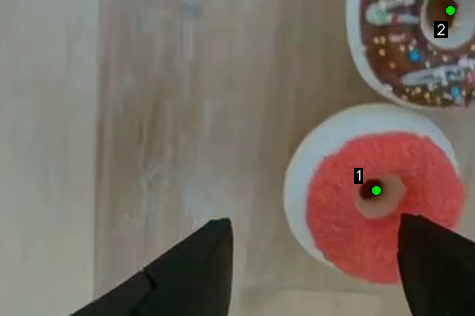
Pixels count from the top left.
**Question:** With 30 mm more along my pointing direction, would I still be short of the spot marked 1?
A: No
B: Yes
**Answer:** A

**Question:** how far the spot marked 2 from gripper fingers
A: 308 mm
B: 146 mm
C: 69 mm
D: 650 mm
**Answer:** C

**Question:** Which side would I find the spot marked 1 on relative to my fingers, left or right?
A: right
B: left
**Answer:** A

